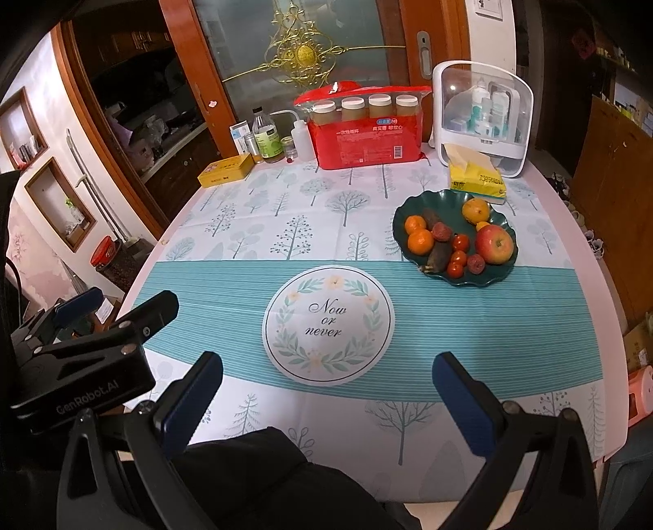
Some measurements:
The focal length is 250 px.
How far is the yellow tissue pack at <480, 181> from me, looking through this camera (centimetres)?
about 43.2 centimetres
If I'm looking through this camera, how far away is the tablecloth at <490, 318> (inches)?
about 12.5 inches
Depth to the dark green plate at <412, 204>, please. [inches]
about 18.2 inches
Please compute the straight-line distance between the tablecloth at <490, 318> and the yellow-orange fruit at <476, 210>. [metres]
about 0.205 metres
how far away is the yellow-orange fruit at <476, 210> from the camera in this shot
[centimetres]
about 39.1 centimetres
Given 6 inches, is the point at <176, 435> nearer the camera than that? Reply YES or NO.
YES
